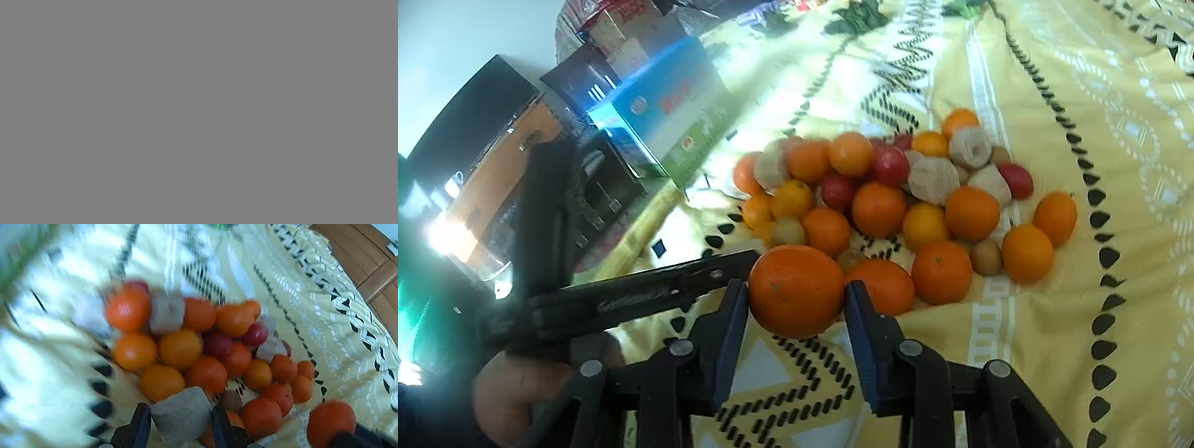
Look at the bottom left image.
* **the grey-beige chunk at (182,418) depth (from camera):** 11 cm
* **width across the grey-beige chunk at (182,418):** 3 cm
